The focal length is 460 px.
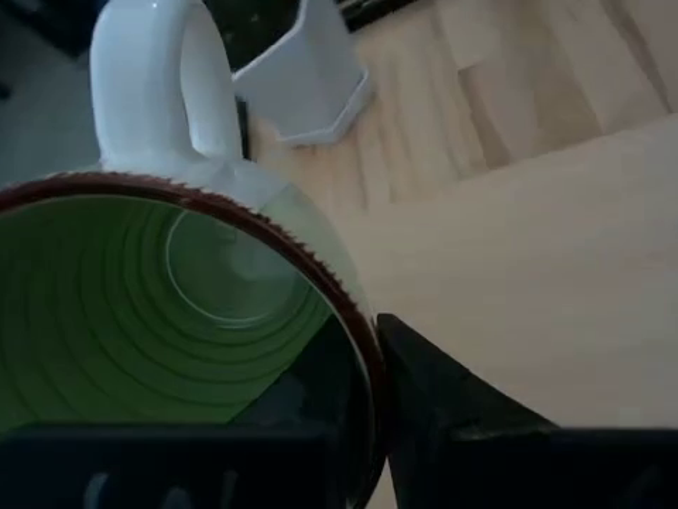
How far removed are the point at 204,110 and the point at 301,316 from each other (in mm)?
64

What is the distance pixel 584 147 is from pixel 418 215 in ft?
0.291

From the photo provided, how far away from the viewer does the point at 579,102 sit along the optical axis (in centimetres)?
39.0

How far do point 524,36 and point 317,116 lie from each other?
20.9 cm

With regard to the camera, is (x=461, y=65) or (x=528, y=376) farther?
(x=461, y=65)

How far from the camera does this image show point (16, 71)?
266.8 cm

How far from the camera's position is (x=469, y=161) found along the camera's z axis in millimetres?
416

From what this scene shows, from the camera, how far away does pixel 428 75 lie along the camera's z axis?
464 mm

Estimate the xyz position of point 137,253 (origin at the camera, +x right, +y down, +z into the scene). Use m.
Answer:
(-0.058, 0.000, 0.130)

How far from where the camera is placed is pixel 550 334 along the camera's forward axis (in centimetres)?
20.9

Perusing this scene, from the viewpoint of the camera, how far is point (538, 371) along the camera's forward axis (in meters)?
0.206

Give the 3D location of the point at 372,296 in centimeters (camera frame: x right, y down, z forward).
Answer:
(1.8, 2.3, 25.2)

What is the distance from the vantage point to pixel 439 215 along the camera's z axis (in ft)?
0.826

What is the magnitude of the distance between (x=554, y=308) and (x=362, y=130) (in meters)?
0.317

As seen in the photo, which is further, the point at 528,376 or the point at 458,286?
the point at 458,286

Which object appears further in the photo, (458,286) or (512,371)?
(458,286)

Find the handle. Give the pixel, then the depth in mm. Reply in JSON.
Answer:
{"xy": [156, 71], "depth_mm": 93}

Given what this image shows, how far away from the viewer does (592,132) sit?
377 mm
